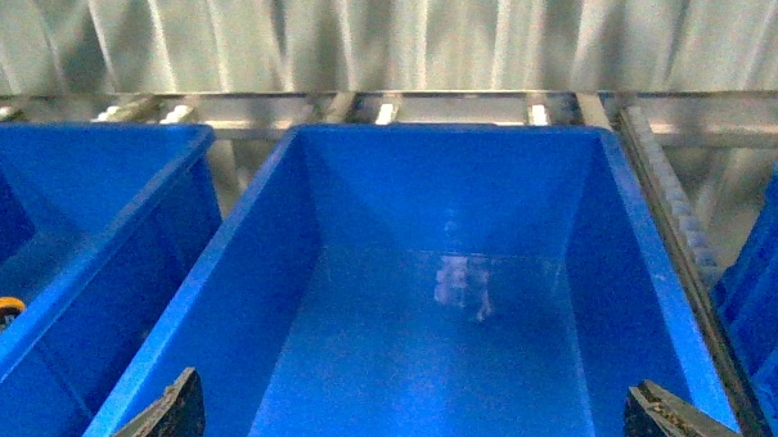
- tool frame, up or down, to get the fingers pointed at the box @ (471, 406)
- Down.
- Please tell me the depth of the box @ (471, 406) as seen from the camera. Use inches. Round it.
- 20 inches.
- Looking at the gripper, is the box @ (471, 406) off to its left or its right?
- Right.
